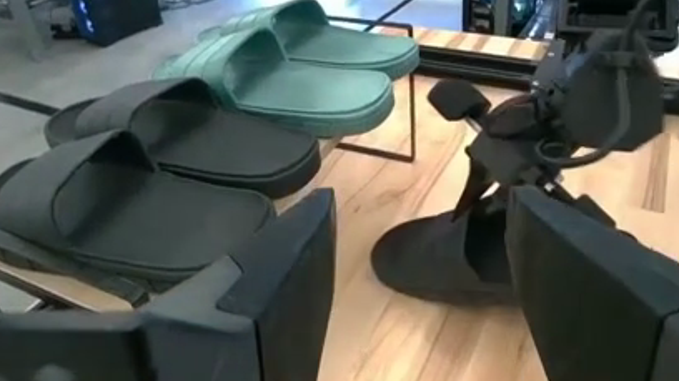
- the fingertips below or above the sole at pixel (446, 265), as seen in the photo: above
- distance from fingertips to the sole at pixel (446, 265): 0.39 meters
